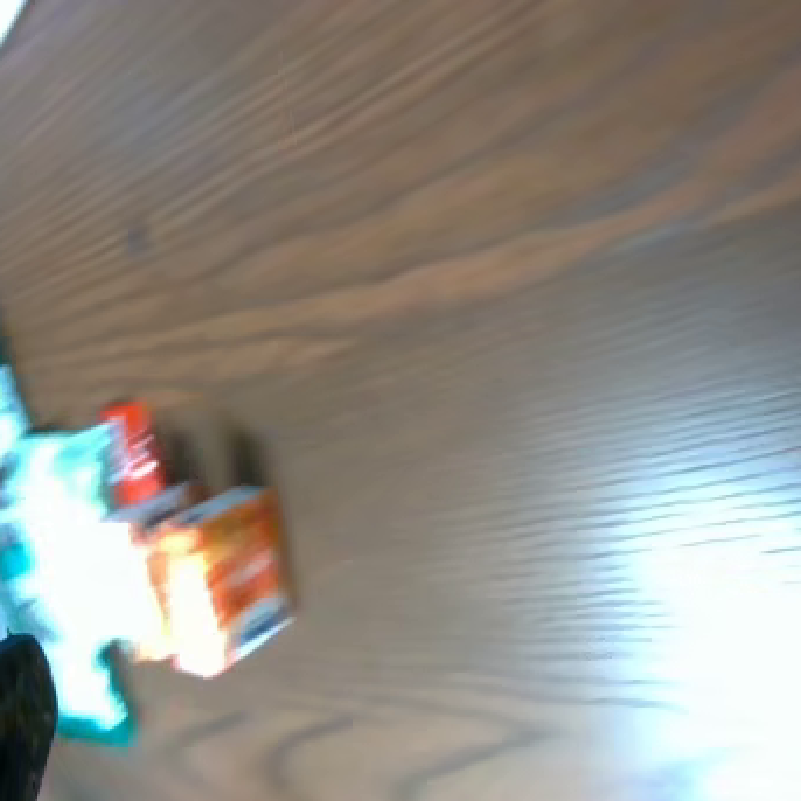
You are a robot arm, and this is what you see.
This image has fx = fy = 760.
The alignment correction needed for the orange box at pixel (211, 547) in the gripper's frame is 0.095 m left and 0.123 m down.
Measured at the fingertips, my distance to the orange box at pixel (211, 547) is 0.263 m.
